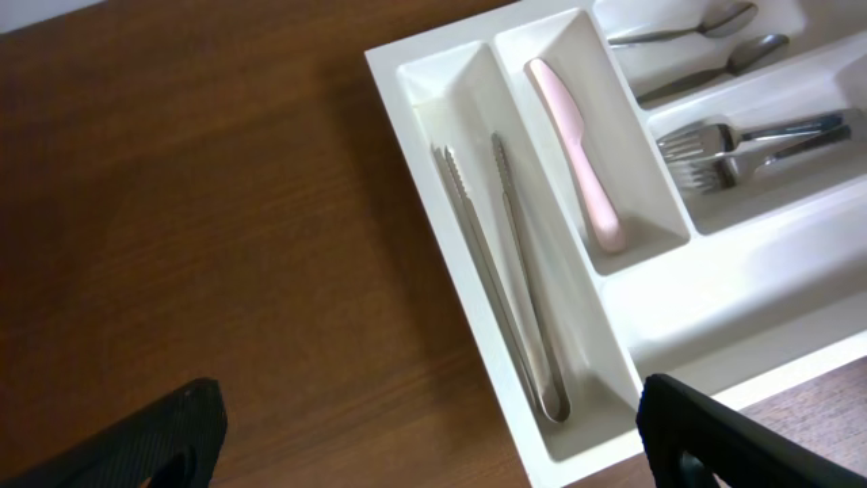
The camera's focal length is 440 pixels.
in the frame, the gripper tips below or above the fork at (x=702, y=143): below
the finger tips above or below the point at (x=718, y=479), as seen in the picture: above
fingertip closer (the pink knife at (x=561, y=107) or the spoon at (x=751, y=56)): the pink knife
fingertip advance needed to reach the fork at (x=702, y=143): 29.6 centimeters
